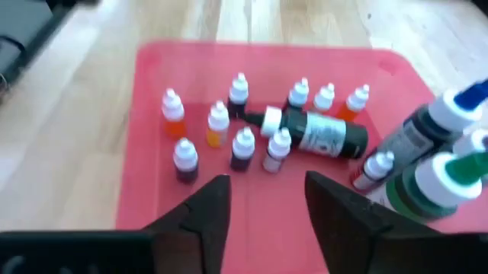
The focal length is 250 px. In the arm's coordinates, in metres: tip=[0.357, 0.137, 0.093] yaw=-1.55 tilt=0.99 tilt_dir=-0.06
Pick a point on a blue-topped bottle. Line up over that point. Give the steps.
Blue-topped bottle: at (435, 125)
Going straight down, the gripper lands at: (243, 236)
Error right in the image ≈ 0.128 m
Error up in the image ≈ 0.059 m
Image right, in the arm's axes = (cos(yaw), sin(yaw)) = (cos(-1.55), sin(-1.55)) = (0.021, -1.000)
Image up, in the arm's axes = (-sin(yaw), cos(yaw)) = (1.000, 0.021)
Move = error right * image right + error up * image up = 0.128 * (0.021, -1.000) + 0.059 * (1.000, 0.021) = (0.062, -0.127) m
Goal = tip + move = (0.357, 0.137) + (0.062, -0.127) = (0.419, 0.010) m
Length of the move = sqrt(0.062^2 + (-0.127)^2) = 0.141 m
Lined up already (within 0.02 m)? 0.141 >= 0.02, so no
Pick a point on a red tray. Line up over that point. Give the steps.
Red tray: at (271, 246)
Going straight down, the gripper lands at: (243, 236)
Error right in the image ≈ 0.022 m
Error up in the image ≈ -0.007 m
Image right, in the arm's axes = (cos(yaw), sin(yaw)) = (cos(-1.55), sin(-1.55)) = (0.021, -1.000)
Image up, in the arm's axes = (-sin(yaw), cos(yaw)) = (1.000, 0.021)
Move = error right * image right + error up * image up = 0.022 * (0.021, -1.000) + (-0.007) * (1.000, 0.021) = (-0.007, -0.022) m
Goal = tip + move = (0.357, 0.137) + (-0.007, -0.022) = (0.350, 0.115) m
Length of the move = sqrt((-0.007)^2 + (-0.022)^2) = 0.023 m
Lined up already (within 0.02 m)? 0.023 >= 0.02, so no
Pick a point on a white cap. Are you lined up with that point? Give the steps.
White cap: at (173, 110)
Going straight down, the gripper lands at: (243, 236)
Error right in the image ≈ -0.061 m
Error up in the image ≈ 0.083 m
Image right, in the arm's axes = (cos(yaw), sin(yaw)) = (cos(-1.55), sin(-1.55)) = (0.021, -1.000)
Image up, in the arm's axes = (-sin(yaw), cos(yaw)) = (1.000, 0.021)
Move = error right * image right + error up * image up = -0.061 * (0.021, -1.000) + 0.083 * (1.000, 0.021) = (0.082, 0.063) m
Goal = tip + move = (0.357, 0.137) + (0.082, 0.063) = (0.439, 0.200) m
Length of the move = sqrt(0.082^2 + 0.063^2) = 0.103 m
Lined up (within 0.02 m)? 0.103 >= 0.02, so no
